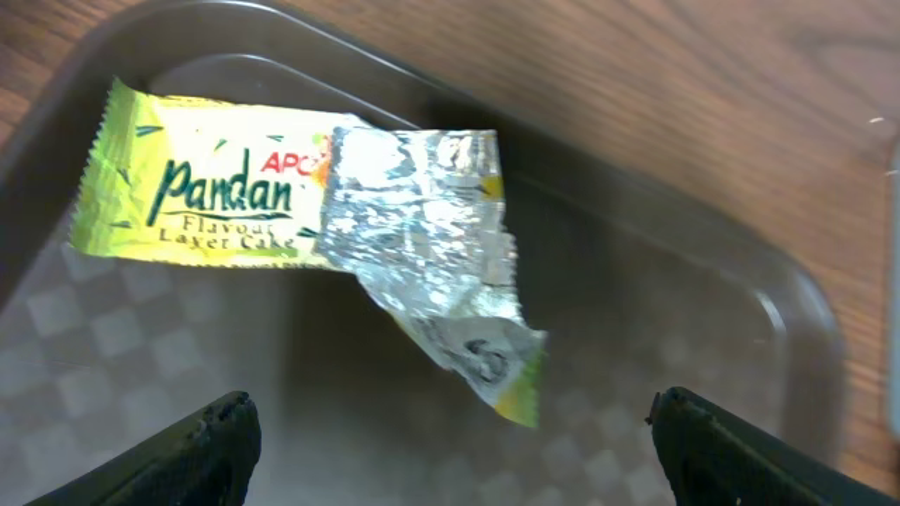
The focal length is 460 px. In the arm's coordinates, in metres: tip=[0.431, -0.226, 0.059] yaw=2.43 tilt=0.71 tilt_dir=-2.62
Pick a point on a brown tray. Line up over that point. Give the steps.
Brown tray: pixel (672, 304)
Where the gripper would land: (398, 389)
Error right in the image ~ 0.112 m
Error up in the image ~ 0.033 m
Image right, in the arm's axes = (cos(yaw), sin(yaw)) = (cos(2.43), sin(2.43)) = (-0.757, 0.653)
Image up, in the arm's axes = (-sin(yaw), cos(yaw)) = (-0.653, -0.757)
Move = error right * image right + error up * image up = 0.112 * (-0.757, 0.653) + 0.033 * (-0.653, -0.757) = (-0.106, 0.048) m
Goal = tip + move = (0.431, -0.226) + (-0.106, 0.048) = (0.325, -0.178) m
Length of the move = sqrt((-0.106)**2 + 0.048**2) = 0.116 m
Already lined up (within 0.02 m)? 0.116 >= 0.02, so no
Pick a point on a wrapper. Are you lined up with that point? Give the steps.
Wrapper: pixel (227, 184)
Where the gripper would land: (398, 389)
Error right in the image ~ -0.059 m
Error up in the image ~ 0.064 m
Image right, in the arm's axes = (cos(yaw), sin(yaw)) = (cos(2.43), sin(2.43)) = (-0.757, 0.653)
Image up, in the arm's axes = (-sin(yaw), cos(yaw)) = (-0.653, -0.757)
Move = error right * image right + error up * image up = -0.059 * (-0.757, 0.653) + 0.064 * (-0.653, -0.757) = (0.003, -0.087) m
Goal = tip + move = (0.431, -0.226) + (0.003, -0.087) = (0.434, -0.313) m
Length of the move = sqrt(0.003**2 + (-0.087)**2) = 0.087 m
Lined up (within 0.02 m)? 0.087 >= 0.02, so no
